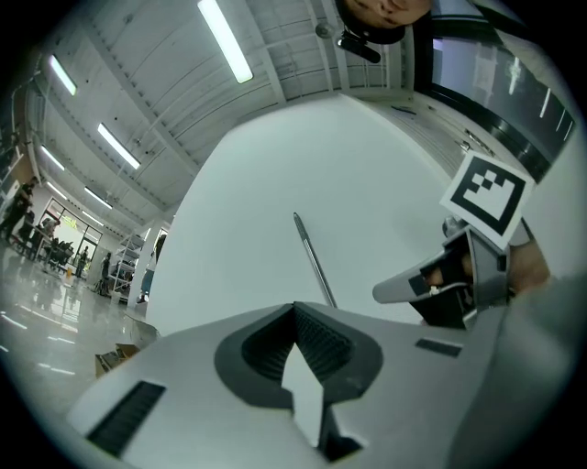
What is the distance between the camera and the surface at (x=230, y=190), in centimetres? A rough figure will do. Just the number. 65
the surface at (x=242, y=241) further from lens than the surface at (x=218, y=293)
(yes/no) Yes
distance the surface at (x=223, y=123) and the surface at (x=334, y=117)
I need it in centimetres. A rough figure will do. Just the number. 205
